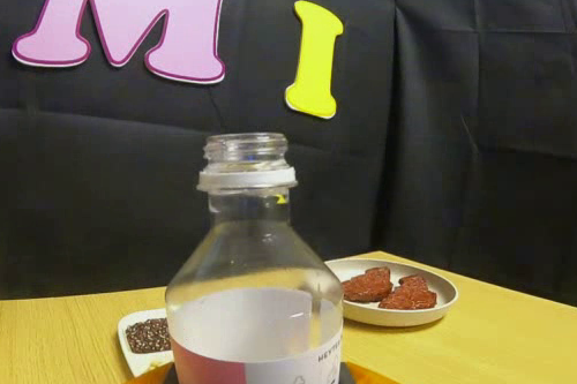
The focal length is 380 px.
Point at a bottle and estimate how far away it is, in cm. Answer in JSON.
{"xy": [255, 339], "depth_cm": 10.2}
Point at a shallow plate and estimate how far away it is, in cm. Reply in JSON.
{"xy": [396, 316], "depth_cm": 38.4}
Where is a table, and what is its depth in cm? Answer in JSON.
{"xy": [536, 349], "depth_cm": 32.9}
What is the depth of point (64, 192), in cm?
46.9
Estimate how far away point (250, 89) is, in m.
0.68
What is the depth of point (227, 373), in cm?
10.2
